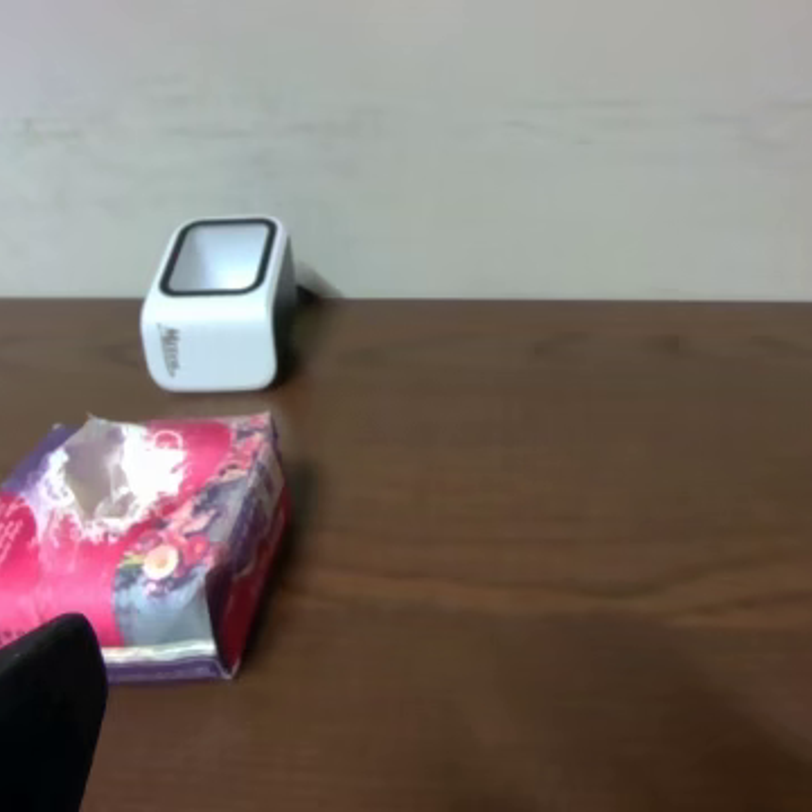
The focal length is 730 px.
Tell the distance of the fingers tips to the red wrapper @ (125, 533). 0.230 m.
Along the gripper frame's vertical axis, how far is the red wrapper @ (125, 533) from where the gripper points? Down 0.094 m.
